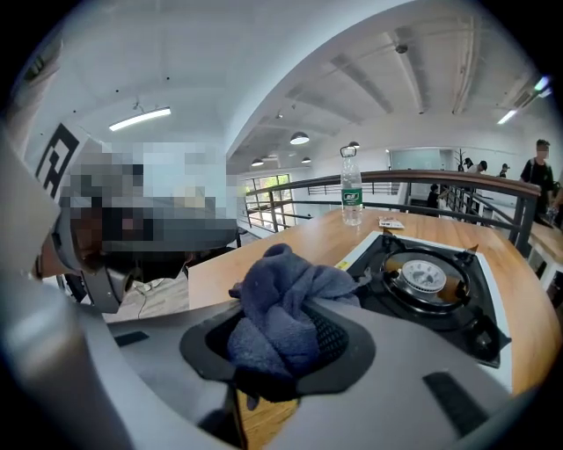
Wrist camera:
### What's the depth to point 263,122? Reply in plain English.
I'd say 11.3 ft.

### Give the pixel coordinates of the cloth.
281,303

